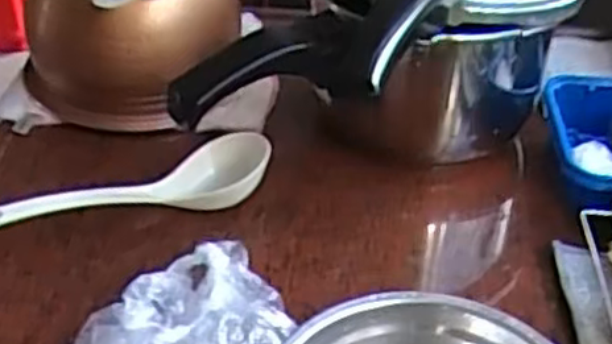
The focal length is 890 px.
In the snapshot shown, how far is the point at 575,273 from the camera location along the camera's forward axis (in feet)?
2.09

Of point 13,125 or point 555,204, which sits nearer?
point 555,204

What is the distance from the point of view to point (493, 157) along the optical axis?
0.74 metres

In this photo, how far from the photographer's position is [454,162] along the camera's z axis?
735mm

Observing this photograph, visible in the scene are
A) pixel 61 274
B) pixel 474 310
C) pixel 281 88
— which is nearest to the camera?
pixel 474 310

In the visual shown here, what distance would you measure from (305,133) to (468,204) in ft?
0.52

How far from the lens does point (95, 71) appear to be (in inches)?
30.16

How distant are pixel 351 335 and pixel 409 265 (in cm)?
12.3

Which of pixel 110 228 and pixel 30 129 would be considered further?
pixel 30 129

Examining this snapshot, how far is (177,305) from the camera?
0.56 meters

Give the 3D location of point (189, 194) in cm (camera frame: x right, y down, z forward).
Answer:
(-8.8, 1.7, 67.5)

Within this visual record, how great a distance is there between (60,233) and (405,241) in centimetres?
26.1

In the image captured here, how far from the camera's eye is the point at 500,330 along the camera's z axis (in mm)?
537

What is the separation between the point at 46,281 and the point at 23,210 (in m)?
0.06

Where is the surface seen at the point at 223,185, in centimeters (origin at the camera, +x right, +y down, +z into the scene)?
(-6.2, 1.0, 67.4)

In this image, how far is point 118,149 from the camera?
0.78 meters

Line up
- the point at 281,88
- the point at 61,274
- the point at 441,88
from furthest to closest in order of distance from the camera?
the point at 281,88 > the point at 441,88 > the point at 61,274

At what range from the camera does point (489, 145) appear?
28.73 inches

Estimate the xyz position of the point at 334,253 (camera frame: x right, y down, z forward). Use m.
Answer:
(0.021, 0.061, 0.664)

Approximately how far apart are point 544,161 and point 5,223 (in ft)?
1.52

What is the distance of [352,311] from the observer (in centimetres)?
54.5

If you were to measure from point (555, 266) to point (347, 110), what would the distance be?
23.5 centimetres

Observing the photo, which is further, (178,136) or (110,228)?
(178,136)
